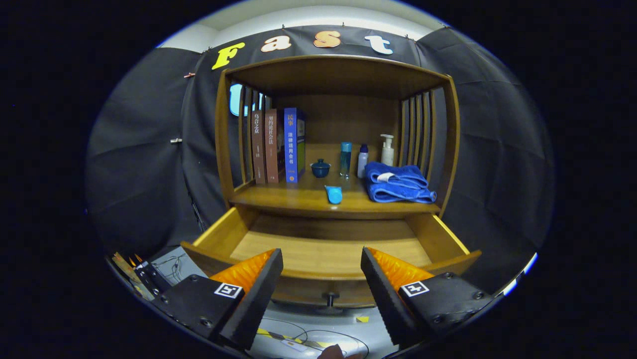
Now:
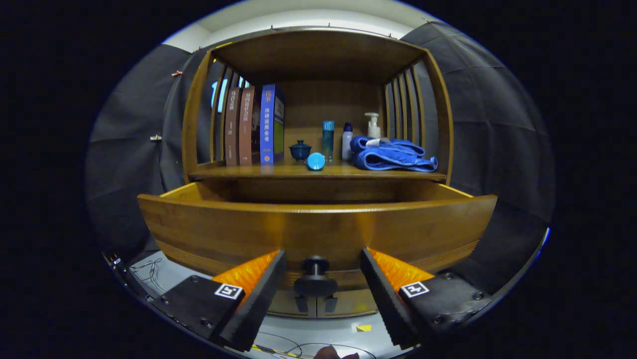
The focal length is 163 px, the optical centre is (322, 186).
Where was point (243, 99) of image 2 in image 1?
[266, 122]
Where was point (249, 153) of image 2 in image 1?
[276, 173]
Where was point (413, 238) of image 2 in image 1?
hidden
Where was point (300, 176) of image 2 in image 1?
[321, 213]
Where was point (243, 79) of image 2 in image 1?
[262, 94]
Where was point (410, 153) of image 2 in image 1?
[414, 187]
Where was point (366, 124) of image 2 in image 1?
[381, 144]
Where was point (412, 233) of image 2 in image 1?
hidden
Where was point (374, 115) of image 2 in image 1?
[389, 137]
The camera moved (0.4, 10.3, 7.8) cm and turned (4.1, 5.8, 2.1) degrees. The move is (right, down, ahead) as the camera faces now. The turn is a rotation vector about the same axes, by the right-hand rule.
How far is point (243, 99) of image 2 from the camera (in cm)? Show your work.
Same point in image 1: (266, 122)
Lens distortion: too large to triangulate
Depth by eye ≈ 37.3 cm
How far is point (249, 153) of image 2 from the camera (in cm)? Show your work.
Same point in image 1: (276, 173)
Lens distortion: too large to triangulate
Depth by eye ≈ 42.7 cm
